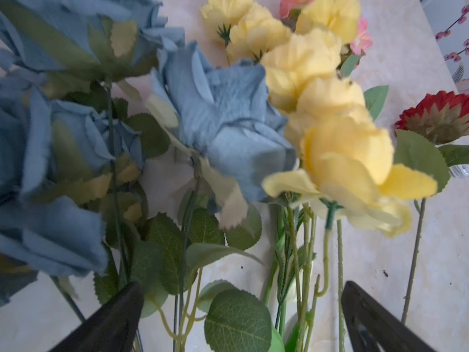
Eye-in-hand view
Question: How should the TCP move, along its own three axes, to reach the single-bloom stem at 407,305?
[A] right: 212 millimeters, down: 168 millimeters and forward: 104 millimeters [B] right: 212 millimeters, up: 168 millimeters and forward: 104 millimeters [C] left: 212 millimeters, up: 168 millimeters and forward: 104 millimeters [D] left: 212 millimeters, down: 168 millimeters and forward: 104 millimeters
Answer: A

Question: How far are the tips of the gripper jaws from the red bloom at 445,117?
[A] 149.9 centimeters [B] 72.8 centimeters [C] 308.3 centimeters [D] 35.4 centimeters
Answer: D

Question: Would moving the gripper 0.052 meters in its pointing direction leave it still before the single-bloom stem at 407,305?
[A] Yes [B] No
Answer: A

